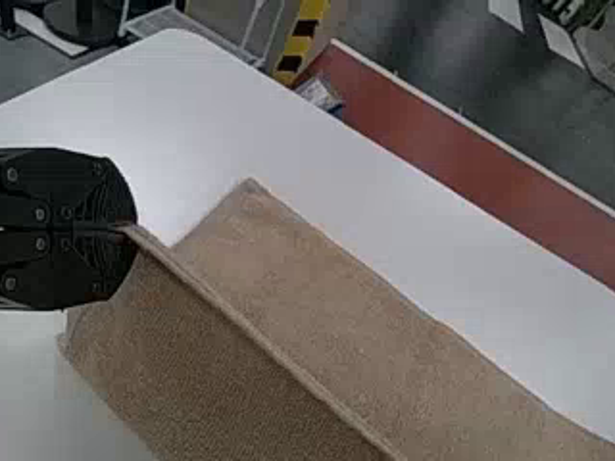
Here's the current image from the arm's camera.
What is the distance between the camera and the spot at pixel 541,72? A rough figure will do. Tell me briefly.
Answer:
4710 mm, roughly.
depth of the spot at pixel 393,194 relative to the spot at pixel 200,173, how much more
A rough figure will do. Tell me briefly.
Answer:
It's 103 mm farther away.
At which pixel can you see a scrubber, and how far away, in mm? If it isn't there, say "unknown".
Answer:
unknown
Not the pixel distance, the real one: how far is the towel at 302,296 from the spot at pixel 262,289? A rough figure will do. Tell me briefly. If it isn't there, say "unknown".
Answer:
Looks like 32 mm.
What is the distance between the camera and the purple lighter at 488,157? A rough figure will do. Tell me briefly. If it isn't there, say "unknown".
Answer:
unknown
